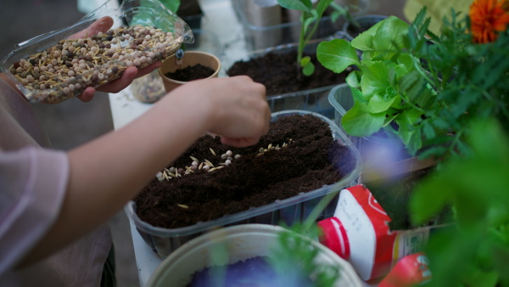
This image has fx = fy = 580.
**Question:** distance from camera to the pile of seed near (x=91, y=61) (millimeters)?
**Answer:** 586 millimeters.

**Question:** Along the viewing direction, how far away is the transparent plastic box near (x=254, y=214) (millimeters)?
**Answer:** 475 millimeters.

